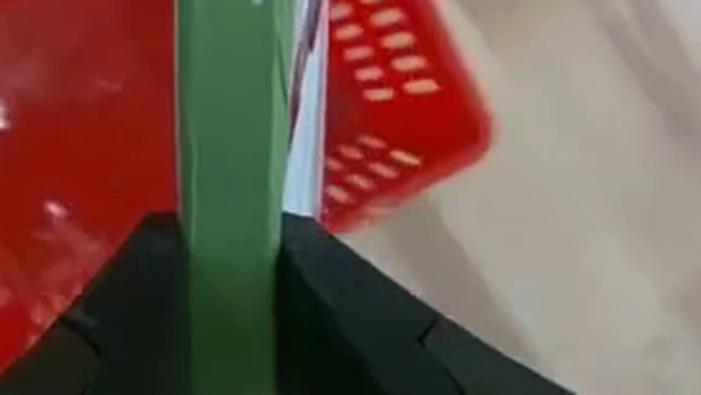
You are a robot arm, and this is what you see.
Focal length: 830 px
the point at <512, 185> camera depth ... 30.7cm
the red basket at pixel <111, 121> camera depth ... 25.1cm
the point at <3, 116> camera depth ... 24.0cm
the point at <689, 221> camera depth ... 33.0cm
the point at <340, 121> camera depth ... 25.3cm
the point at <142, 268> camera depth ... 8.6cm
